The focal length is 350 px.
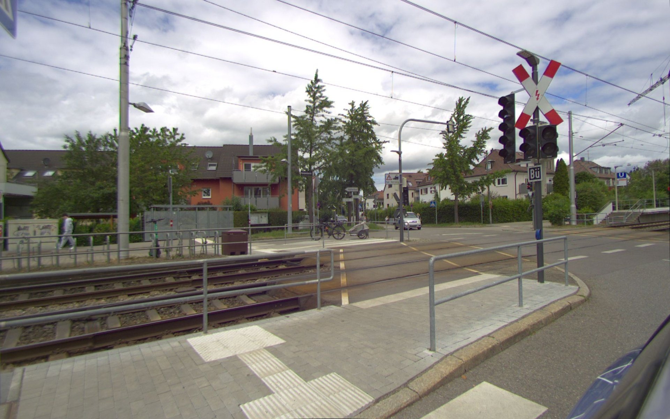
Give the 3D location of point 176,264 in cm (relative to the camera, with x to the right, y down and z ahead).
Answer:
(-451, 164, 1011)

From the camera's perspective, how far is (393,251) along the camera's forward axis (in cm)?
1265

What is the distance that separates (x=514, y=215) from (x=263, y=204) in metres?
29.7

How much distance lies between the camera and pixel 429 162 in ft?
124

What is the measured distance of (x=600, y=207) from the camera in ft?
102

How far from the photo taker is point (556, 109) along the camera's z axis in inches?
261

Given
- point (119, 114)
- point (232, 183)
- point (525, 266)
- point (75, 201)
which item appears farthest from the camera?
point (232, 183)

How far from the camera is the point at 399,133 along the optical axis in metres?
17.7

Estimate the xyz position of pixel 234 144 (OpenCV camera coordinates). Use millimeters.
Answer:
(-11816, -7251, 42564)

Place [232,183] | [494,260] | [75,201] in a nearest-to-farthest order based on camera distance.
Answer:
[494,260] → [75,201] → [232,183]

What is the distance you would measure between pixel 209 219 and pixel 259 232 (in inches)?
149

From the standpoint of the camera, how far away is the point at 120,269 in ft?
30.4

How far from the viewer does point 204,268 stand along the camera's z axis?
9.96m

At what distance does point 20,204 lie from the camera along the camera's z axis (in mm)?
30177

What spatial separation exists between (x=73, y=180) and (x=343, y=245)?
2305 cm

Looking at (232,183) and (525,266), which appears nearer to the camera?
(525,266)

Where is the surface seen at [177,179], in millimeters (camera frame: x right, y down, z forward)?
(-12754, -2077, 28854)

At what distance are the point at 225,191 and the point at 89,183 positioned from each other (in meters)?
12.9

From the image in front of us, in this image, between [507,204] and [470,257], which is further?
[507,204]

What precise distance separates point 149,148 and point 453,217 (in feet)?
107

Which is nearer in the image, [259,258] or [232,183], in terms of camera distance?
[259,258]

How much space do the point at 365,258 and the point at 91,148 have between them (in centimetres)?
2316

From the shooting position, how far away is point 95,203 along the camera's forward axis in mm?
23335
